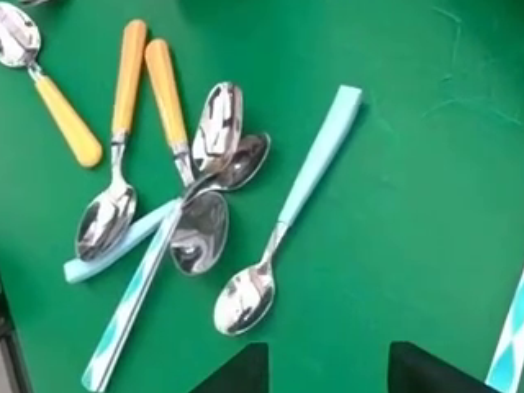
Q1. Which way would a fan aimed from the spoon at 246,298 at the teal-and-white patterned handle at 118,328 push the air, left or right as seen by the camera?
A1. left

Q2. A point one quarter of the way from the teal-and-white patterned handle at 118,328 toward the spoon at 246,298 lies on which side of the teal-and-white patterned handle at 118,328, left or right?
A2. right

